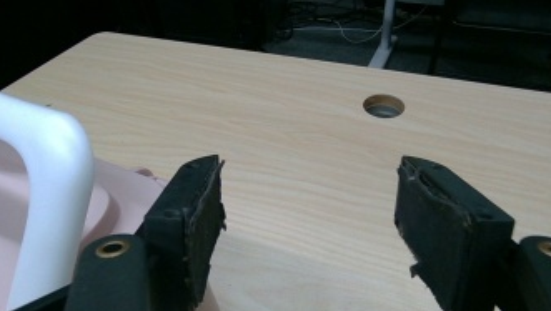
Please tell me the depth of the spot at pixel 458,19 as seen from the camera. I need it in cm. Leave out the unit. 106
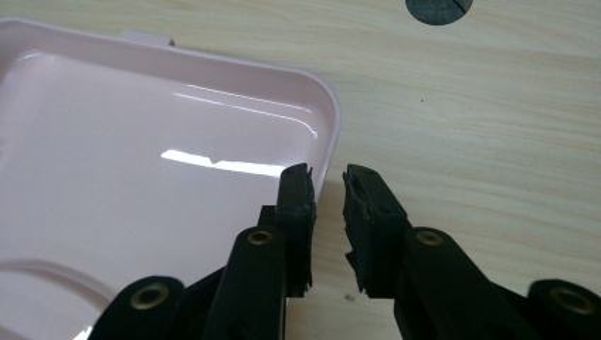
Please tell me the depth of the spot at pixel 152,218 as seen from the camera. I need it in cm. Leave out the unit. 17
